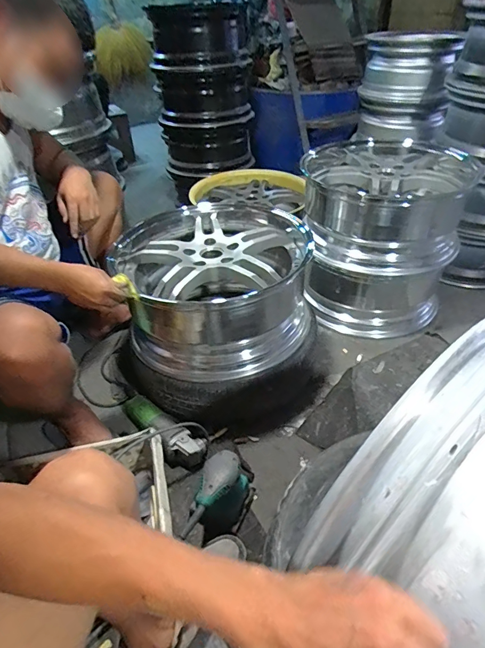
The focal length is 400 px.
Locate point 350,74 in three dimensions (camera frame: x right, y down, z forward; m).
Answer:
(0.578, -1.326, 2.144)

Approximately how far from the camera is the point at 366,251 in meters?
1.189

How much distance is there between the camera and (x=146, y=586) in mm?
298

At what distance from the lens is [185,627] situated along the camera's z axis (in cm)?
61.8

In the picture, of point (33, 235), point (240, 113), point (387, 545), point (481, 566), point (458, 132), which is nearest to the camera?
point (481, 566)

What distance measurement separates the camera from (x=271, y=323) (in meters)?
0.925

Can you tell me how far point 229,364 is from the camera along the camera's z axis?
94.1 cm

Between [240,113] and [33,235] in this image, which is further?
[240,113]

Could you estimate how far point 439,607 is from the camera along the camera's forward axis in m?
0.346

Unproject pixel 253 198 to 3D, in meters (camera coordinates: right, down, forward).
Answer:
(0.048, -0.524, 1.680)

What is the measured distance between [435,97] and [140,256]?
1.240 m

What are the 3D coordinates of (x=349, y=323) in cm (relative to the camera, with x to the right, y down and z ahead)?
(37.1, -0.3, 138.9)

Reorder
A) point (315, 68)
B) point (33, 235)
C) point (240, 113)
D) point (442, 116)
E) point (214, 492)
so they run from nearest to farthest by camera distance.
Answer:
point (214, 492) → point (33, 235) → point (442, 116) → point (240, 113) → point (315, 68)

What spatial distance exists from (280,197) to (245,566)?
1555 millimetres

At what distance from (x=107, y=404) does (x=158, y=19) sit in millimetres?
1636

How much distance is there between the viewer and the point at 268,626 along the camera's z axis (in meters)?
0.284

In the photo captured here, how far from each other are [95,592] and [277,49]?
2.351 meters

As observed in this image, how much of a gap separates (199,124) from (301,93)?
58.6cm

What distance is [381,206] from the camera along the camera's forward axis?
1.082 meters

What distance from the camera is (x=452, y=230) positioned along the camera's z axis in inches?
44.24

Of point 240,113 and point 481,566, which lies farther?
point 240,113

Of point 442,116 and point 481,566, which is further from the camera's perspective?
point 442,116

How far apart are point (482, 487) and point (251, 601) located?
0.224 meters
